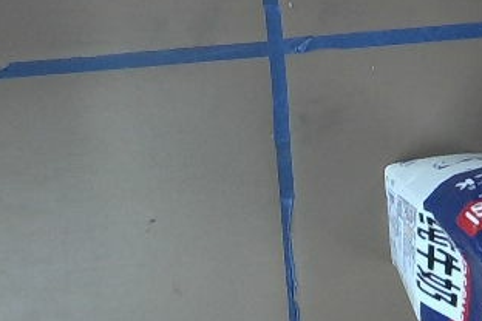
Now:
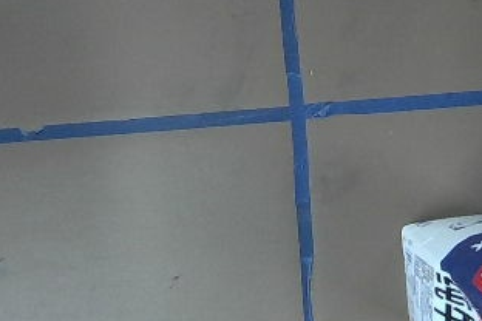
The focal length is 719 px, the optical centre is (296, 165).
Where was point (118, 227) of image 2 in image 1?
[91, 169]
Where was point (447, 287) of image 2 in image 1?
[430, 228]
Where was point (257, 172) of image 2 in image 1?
[234, 110]
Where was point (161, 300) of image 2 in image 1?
[138, 243]
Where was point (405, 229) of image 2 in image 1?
[388, 168]
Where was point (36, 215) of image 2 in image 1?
[4, 157]
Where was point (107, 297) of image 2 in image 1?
[82, 241]
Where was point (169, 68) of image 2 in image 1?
[140, 1]
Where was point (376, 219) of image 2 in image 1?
[358, 159]
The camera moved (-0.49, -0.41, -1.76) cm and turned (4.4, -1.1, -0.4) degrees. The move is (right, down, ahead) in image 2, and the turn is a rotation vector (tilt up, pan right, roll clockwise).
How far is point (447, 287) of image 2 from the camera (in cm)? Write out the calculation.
Same point in image 1: (430, 228)
Lens distortion: small
Without the rotation = (430, 228) rotated by (-4.4, 1.1, 0.4) degrees = (445, 285)
Shift in x = 445 - 447 = -2 px, too small to triangulate
Depth: about 38.8 cm
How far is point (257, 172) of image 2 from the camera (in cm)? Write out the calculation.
Same point in image 1: (234, 110)
Lens distortion: small
Without the rotation = (234, 110) rotated by (-4.4, 1.1, 0.4) degrees = (248, 165)
Shift in x = 248 - 257 = -9 px, too small to triangulate
Depth: about 49.5 cm
